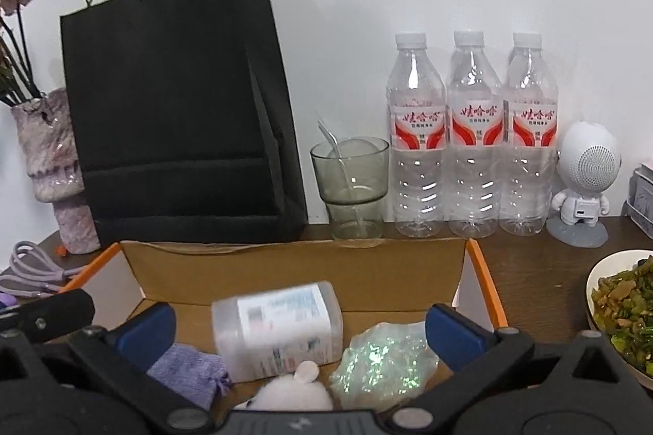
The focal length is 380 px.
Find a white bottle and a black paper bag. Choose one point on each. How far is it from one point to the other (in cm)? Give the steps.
White bottle: at (416, 96), depth ≈ 36.4 cm
Black paper bag: at (178, 94), depth ≈ 35.9 cm
Difference across the image ≈ 24.1 cm
Depth difference = 36.4 - 35.9 = 0.5 cm
Total distance = √(difference across the image² + depth difference²) = √(24.1² + 0.5²) = 24.1 cm
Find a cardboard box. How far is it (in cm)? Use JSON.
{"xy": [382, 280], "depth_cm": 30.4}
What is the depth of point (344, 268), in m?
0.307
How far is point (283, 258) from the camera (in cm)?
31.7
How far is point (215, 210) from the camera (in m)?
0.403
